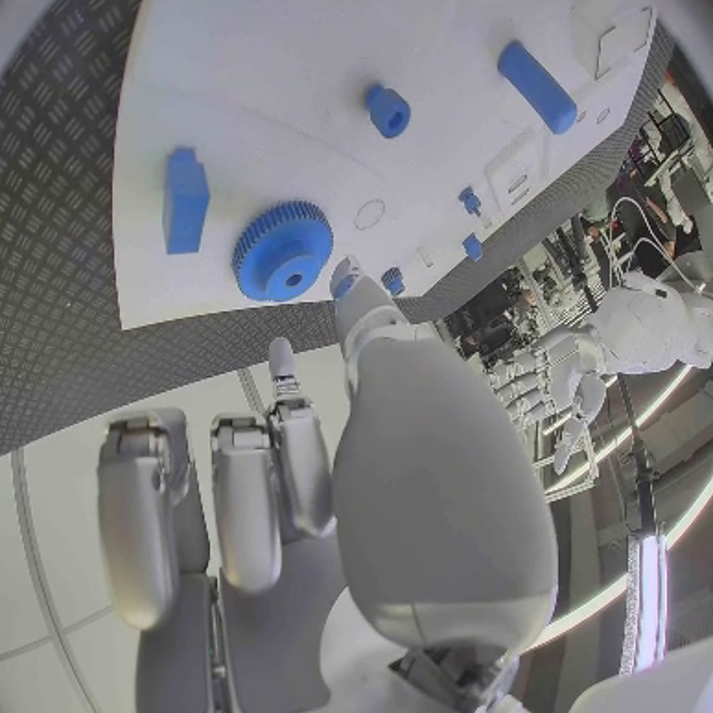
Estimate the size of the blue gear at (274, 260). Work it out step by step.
Physical size: about 5.8 cm
Edge pixels: (243, 292), (321, 214)
Size in the image = sqrt((321 - 243)^2 + (292 - 214)^2) = 110 px
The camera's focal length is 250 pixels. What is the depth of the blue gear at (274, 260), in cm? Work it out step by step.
Depth = focal length * physical size / size in the image = 250 * 5.8 / 110 = 13.2 cm
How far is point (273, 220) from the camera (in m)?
0.111
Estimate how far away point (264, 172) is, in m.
0.092
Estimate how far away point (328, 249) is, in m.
0.148
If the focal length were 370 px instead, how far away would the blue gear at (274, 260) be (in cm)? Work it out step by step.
Depth = focal length * physical size / size in the image = 370 * 5.8 / 110 = 19.5 cm
